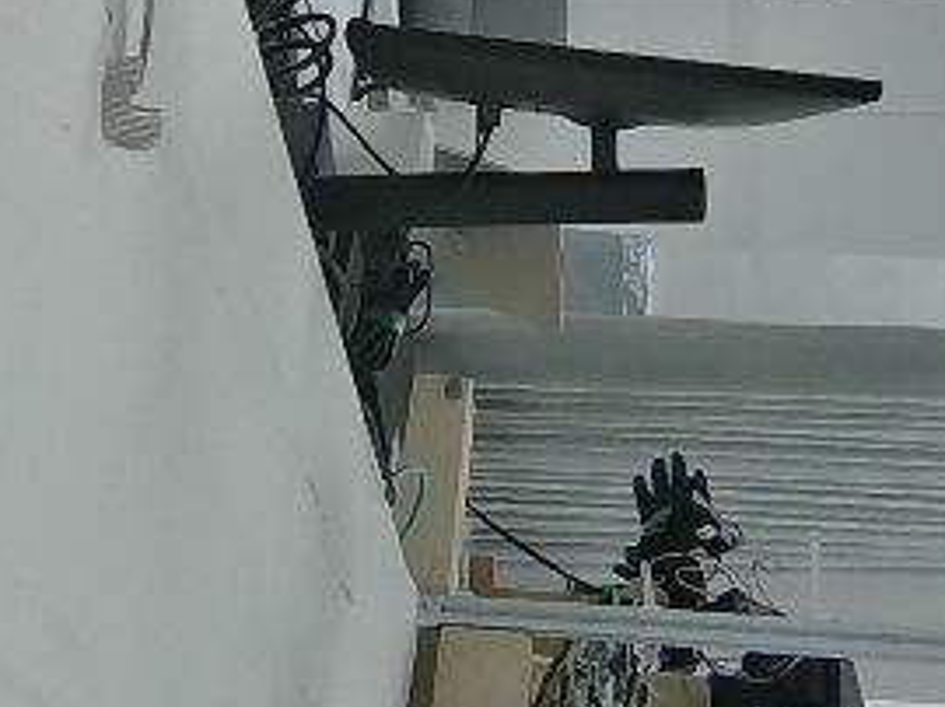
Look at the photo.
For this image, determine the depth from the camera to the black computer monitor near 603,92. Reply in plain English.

The camera is 102.0 centimetres from the black computer monitor near 603,92.

